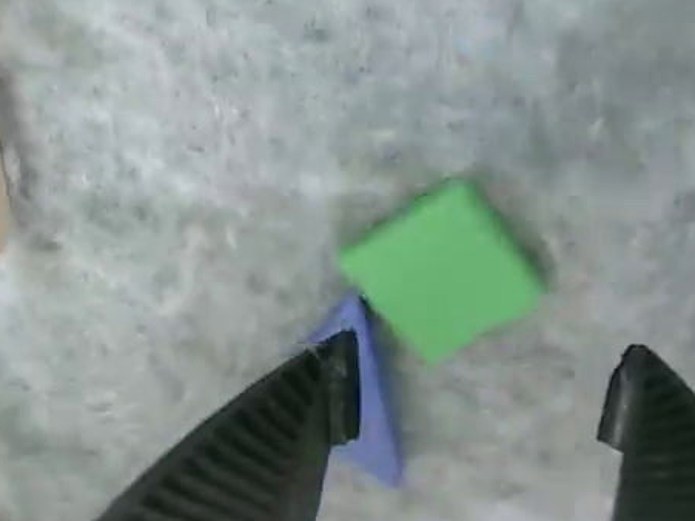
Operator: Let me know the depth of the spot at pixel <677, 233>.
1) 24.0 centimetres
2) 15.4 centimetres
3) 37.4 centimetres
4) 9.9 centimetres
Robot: 2
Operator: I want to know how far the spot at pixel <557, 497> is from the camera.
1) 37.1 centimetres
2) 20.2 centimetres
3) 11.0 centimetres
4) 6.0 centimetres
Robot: 2
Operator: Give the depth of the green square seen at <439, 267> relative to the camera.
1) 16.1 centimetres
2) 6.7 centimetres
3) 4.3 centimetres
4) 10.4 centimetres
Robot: 1
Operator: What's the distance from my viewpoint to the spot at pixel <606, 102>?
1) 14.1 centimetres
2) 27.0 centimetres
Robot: 1
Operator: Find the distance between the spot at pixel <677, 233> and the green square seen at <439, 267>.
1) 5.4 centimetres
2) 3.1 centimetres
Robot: 1
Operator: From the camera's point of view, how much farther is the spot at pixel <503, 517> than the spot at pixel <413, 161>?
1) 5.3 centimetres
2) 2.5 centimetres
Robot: 1
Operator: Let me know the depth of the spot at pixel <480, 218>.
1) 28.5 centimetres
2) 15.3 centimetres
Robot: 2
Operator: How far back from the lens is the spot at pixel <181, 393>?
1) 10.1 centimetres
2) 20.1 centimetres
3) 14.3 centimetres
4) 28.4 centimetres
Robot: 2
